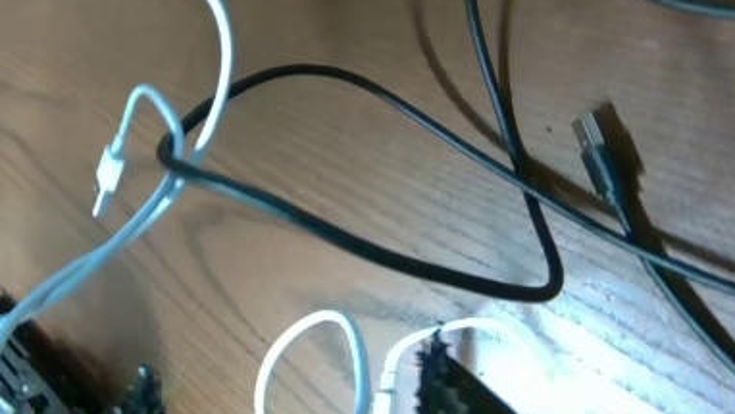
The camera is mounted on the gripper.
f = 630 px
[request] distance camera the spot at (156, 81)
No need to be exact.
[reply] 16 in
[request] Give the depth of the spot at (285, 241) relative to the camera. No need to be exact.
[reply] 13 in
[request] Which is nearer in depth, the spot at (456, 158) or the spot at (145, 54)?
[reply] the spot at (456, 158)
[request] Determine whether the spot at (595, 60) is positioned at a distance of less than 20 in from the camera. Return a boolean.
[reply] true
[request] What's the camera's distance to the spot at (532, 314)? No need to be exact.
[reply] 11 in
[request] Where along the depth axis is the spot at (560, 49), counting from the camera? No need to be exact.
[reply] 10 in
